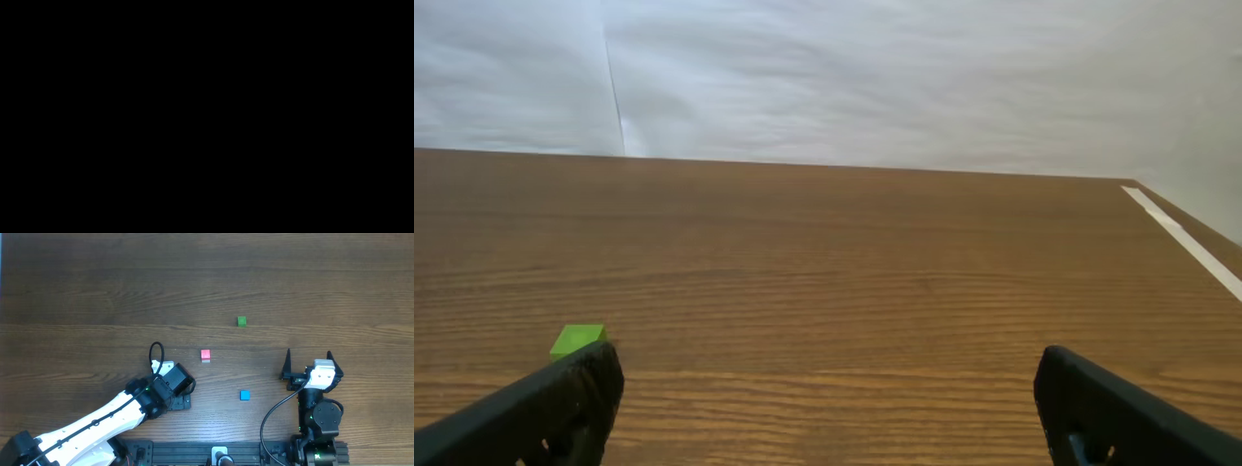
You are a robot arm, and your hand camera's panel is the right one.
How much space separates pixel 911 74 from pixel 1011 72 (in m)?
0.136

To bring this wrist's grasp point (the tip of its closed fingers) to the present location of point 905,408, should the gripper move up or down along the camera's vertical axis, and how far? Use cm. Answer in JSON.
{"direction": "down", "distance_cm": 8.8}

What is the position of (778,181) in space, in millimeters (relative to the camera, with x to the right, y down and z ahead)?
(-68, -78, 575)

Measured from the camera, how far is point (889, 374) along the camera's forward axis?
0.314 metres

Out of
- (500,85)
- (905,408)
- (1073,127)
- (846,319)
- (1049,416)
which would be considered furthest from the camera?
(1073,127)

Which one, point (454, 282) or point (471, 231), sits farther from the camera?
point (471, 231)

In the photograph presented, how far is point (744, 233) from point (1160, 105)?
618 mm

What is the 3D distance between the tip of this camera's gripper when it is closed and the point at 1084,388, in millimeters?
51

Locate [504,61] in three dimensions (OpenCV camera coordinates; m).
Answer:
(-0.410, -0.223, 0.528)

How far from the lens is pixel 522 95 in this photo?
55.1cm

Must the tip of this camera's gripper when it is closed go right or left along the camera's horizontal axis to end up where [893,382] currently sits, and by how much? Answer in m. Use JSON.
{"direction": "right", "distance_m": 0.047}

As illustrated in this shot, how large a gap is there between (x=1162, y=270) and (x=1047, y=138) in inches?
9.86

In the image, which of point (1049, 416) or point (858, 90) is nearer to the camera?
point (1049, 416)

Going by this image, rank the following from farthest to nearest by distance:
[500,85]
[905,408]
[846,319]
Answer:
1. [500,85]
2. [846,319]
3. [905,408]

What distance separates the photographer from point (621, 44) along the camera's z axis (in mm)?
524

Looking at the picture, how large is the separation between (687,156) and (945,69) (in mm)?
378

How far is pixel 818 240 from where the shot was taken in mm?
457

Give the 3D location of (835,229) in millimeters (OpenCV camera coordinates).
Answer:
(8, -11, 483)

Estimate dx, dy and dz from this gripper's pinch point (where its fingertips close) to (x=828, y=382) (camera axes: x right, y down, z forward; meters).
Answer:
(0.000, 0.075, 0.205)

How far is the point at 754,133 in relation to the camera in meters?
0.597

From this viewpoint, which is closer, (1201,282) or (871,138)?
(1201,282)

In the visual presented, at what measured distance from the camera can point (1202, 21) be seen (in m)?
0.542

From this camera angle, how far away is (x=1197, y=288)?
43.5cm

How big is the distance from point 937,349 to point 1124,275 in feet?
0.846

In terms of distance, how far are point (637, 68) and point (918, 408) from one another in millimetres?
519

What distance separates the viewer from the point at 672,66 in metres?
0.542

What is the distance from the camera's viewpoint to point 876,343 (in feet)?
1.112
